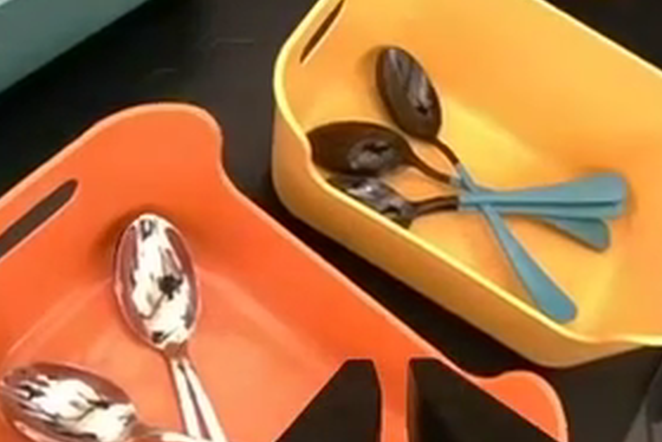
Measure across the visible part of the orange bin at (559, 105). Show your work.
Real size ≈ 15.1 cm
Opposite edges: (426, 296), (588, 29)
Size in pixels = √((588 − 426)² + (296 − 29)²) = 312 px
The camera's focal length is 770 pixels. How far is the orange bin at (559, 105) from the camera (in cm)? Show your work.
Distance = focal length × real size ÷ size in pixels = 770 × 15.1 ÷ 312 = 37.3 cm
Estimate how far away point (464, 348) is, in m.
0.364
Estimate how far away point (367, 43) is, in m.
0.406
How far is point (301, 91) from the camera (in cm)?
37.4
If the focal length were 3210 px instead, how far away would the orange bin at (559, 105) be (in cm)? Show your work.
Distance = focal length × real size ÷ size in pixels = 3210 × 15.1 ÷ 312 = 155.4 cm
